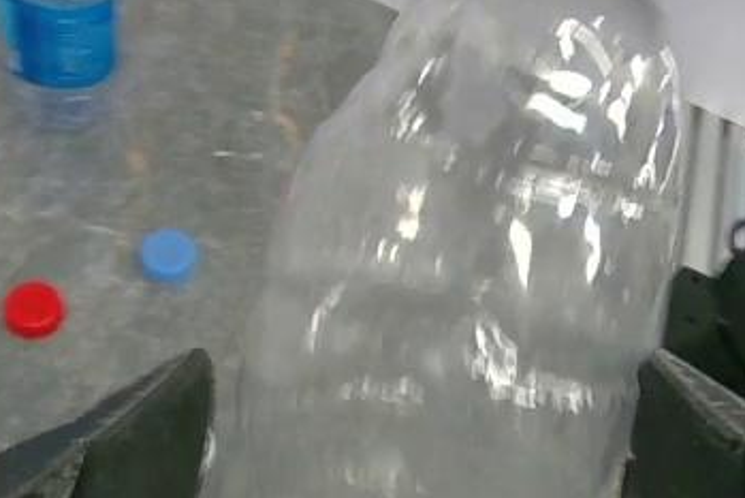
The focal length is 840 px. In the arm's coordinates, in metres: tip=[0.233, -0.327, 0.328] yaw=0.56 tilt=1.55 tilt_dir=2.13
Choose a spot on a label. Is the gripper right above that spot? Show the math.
Label: at (58, 48)
Spot straight below the gripper: (419, 370)
Error right in the picture ≈ -0.159 m
Error up in the picture ≈ 0.319 m
Picture right, in the arm's axes = (cos(yaw), sin(yaw)) = (cos(0.56), sin(0.56)) = (0.847, 0.531)
Picture up, in the arm's axes = (-sin(yaw), cos(yaw)) = (-0.531, 0.847)
Move = error right × picture right + error up × picture up = -0.159 × (0.847, 0.531) + 0.319 × (-0.531, 0.847) = (-0.304, 0.186) m
Target = tip + move = (0.233, -0.327) + (-0.304, 0.186) = (-0.071, -0.141) m
Distance to move = √((-0.304)² + 0.186²) = 0.356 m
Lined up (within 0.02 m)? 0.356 ≥ 0.02, so no
